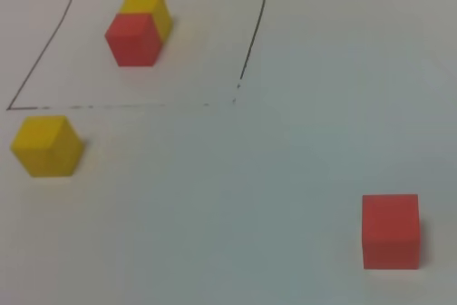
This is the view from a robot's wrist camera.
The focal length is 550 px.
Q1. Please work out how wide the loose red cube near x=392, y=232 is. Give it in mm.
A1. approx. 41 mm

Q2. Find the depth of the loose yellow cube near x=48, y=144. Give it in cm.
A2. approx. 49 cm

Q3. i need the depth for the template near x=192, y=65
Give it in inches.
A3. approx. 24 in

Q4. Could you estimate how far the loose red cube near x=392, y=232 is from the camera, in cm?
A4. approx. 38 cm

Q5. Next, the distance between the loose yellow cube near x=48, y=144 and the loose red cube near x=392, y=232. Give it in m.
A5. approx. 0.31 m

